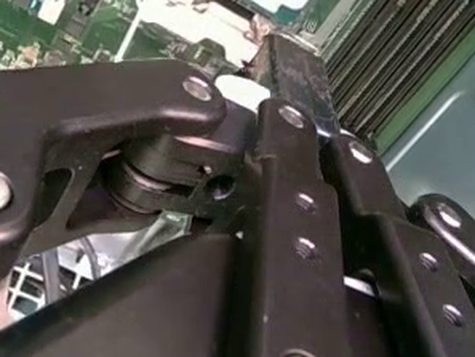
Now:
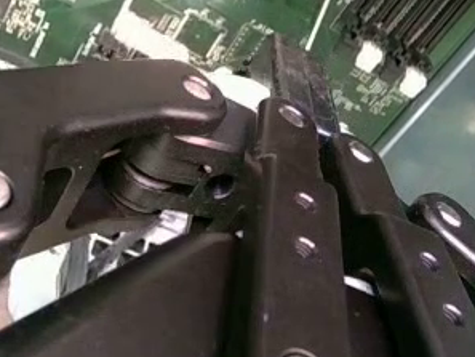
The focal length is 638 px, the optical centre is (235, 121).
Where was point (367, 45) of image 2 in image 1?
hidden
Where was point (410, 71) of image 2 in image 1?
hidden
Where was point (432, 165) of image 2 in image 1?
hidden
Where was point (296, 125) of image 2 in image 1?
on the gripper
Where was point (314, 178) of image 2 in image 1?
on the gripper
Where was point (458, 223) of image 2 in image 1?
on the gripper
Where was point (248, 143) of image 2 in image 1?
on the gripper
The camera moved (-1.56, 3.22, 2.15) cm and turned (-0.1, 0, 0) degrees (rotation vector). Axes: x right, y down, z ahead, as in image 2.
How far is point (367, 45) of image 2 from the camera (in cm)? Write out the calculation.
Match in image 1: hidden, so can't triangulate
Depth ≈ 23.3 cm
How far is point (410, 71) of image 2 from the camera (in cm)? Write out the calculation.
Match in image 1: hidden, so can't triangulate
Depth ≈ 23.9 cm
